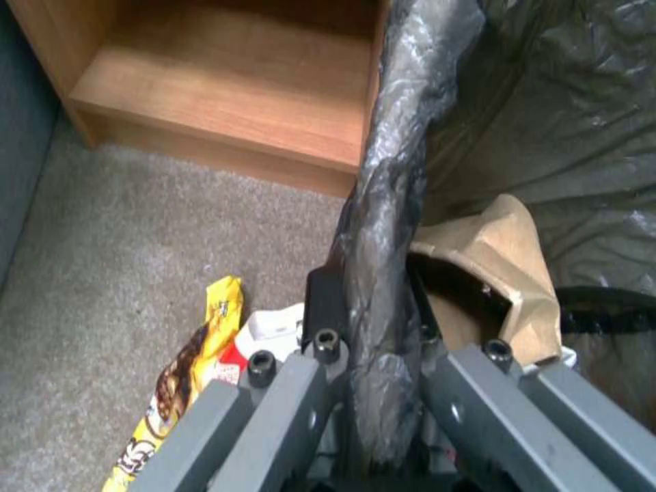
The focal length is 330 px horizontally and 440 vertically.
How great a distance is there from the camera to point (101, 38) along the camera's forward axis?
437 mm

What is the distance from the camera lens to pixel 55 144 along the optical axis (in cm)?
44.7

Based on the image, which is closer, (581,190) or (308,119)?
(581,190)

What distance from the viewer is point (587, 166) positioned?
0.639 feet

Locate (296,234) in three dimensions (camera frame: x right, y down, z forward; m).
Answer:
(-0.038, -0.013, 0.434)

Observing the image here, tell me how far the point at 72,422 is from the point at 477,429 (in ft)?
1.293

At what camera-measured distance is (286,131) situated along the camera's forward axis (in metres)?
0.417

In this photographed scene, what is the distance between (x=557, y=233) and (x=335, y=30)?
1.307ft

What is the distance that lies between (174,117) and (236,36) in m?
0.138

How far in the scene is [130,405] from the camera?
13.38 inches

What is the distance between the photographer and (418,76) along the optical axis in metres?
0.109

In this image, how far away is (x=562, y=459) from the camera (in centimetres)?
6.3

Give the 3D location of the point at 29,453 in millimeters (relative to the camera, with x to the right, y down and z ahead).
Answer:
(-282, 146, 317)

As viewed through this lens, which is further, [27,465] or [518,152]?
[27,465]

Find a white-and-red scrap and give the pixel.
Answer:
(263, 335)

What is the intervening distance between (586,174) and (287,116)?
321 millimetres

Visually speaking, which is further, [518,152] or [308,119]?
[308,119]

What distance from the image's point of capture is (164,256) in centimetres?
40.5
